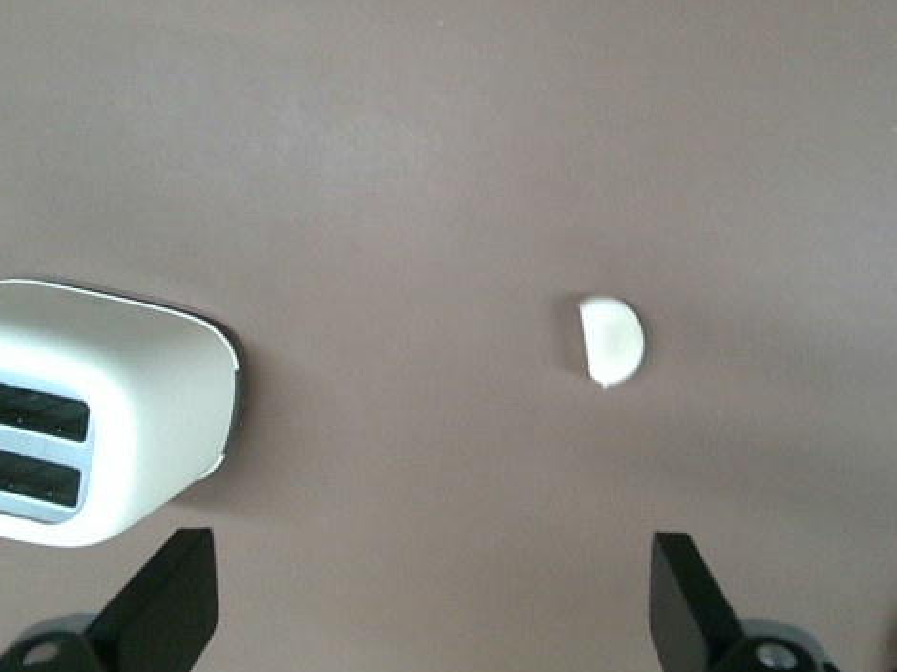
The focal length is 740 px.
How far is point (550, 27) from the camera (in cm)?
54.9
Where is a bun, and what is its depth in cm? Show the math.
Location: (611, 342)
Endpoints: (608, 297), (620, 382)
Span in the image = √((620 − 608)² + (382 − 297)²) = 86 px
Physical span ≈ 6.4 cm
Distance from the camera = focal length × physical span / span in the image = 740 × 6.4 / 86 = 55.1 cm
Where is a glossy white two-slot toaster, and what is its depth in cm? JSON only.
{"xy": [44, 438], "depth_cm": 45.1}
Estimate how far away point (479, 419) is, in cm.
58.1
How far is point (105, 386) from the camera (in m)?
0.439
